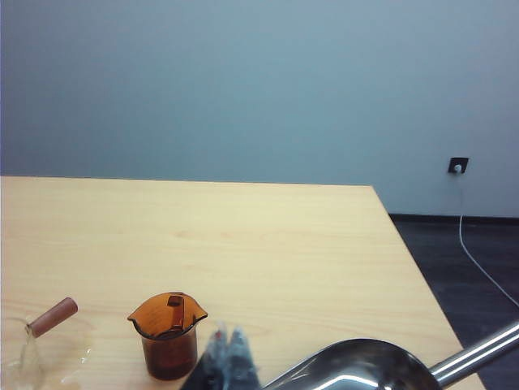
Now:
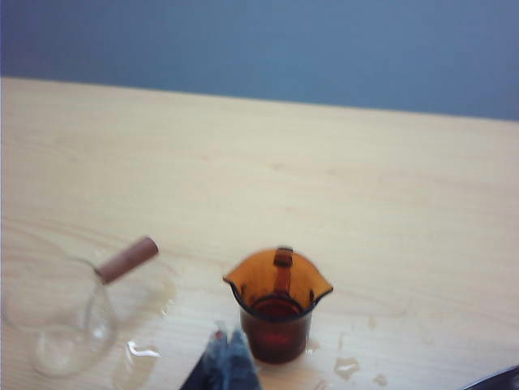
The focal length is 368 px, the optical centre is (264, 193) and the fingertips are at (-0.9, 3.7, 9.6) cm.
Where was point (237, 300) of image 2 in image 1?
[139, 333]
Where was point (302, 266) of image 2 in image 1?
[188, 302]
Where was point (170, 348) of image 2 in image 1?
[90, 381]
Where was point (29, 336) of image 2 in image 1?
out of view
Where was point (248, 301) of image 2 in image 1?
[149, 333]
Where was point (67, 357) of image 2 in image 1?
out of view
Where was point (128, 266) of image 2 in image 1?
[53, 320]
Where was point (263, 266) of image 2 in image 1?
[160, 306]
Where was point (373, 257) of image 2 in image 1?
[250, 296]
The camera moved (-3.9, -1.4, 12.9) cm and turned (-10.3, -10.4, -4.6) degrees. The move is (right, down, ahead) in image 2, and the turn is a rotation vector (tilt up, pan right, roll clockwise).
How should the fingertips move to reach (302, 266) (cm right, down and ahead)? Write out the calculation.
In image 1: (188, 302)
Lens distortion: small
Without the rotation = (188, 302) rotated by (10.3, 10.4, 4.6) degrees = (252, 228)
Disparity in x = 252 − 302 = -50 px
Pixels from centre = 252 − 264 = -12 px
Depth = (focal length × move right − pixels from centre × move ahead) / disparity = (368 × (-3.9) − (-12) × 12.9) / (-50) = (-1435.2 − (-154.8)) / (-50) = -1280.4 / (-50) = 25.6 cm
Right of the camera = (x − centre x) × depth / focal length = (302 − 264) × 25.6 / 368 = 2.6 cm
Down from the camera = (y − centre y) × depth / focal length = (266 − 193) × 25.6 / 368 = 5.1 cm
Offset = (right, down, depth) − fingertips = (2.6, 5.1, 25.6) − (-0.9, 3.7, 9.6) = (3.5, 1.4, 16.0) cm
Between the fingers? no
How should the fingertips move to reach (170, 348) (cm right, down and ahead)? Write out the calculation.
In image 1: (90, 381)
Lens distortion: small
Without the rotation = (90, 381) rotated by (10.3, 10.4, 4.6) degrees = (164, 285)
Disparity in y = 285 − 348 = -63 px
Pixels from centre = 285 − 193 = 92 px
Depth = (focal length × move down − pixels from centre × move ahead) / disparity = (368 × (-1.4) − 92 × 12.9) / (-63) = (-515.2 − 1186.8) / (-63) = -1702 / (-63) = 27.0 cm
Right of the camera = (x − centre x) × depth / focal length = (170 − 264) × 27.0 / 368 = -6.9 cm
Down from the camera = (y − centre y) × depth / focal length = (348 − 193) × 27.0 / 368 = 11.4 cm
Offset = (right, down, depth) − fingertips = (-6.9, 11.4, 27.0) − (-0.9, 3.7, 9.6) = (-6.0, 7.7, 17.4) cm
Between the fingers? no
